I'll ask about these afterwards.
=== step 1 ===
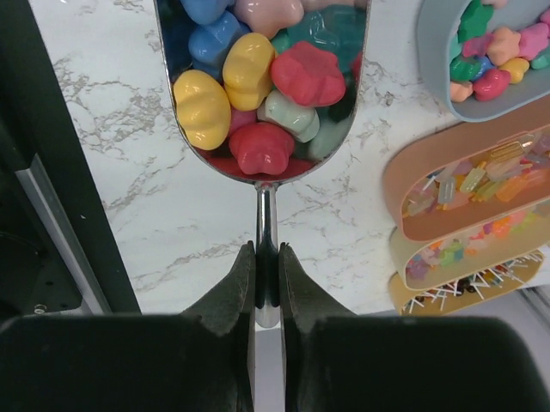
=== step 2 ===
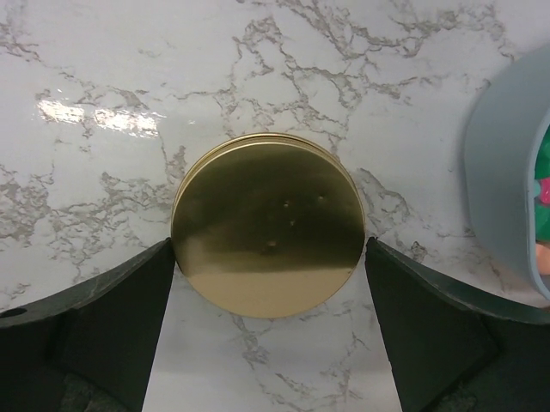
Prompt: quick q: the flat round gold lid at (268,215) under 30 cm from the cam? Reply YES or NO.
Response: YES

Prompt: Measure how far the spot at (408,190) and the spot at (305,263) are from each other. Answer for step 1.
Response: 16.0 cm

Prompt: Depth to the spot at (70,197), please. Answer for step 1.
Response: It's 27.7 cm away.

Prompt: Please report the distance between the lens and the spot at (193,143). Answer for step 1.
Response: Close to 10.4 cm.

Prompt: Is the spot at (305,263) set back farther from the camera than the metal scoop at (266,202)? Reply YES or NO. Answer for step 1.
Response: YES

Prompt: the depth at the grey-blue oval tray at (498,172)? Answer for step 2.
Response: Somewhere near 11.7 cm.

